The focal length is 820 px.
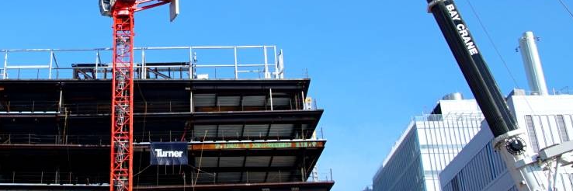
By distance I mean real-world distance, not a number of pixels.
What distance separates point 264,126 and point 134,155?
11249 mm

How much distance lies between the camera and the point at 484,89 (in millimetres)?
36015

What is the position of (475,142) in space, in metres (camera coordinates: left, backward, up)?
(-16.27, -76.68, -4.16)

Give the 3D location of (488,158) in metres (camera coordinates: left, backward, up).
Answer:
(-16.68, -73.64, -5.37)

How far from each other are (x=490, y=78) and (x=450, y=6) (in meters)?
3.56

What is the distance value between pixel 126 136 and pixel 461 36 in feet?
103

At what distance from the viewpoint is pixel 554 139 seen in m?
68.4

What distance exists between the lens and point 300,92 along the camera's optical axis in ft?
228

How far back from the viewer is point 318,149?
65602 millimetres

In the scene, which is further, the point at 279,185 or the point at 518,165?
the point at 279,185

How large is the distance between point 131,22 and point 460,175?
35.3m

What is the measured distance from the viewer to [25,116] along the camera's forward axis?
63.1 m

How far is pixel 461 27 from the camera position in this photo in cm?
3682

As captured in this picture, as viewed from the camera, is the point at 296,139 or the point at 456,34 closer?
the point at 456,34

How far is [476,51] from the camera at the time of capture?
3656 cm

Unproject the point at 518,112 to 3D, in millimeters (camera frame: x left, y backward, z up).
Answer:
(-17656, -68381, -1314)

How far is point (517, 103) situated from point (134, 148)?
30.4m

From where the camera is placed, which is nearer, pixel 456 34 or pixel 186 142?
pixel 456 34

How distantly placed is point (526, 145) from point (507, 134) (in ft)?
2.66

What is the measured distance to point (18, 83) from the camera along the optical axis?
6504 cm

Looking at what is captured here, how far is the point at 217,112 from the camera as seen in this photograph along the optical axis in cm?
6512
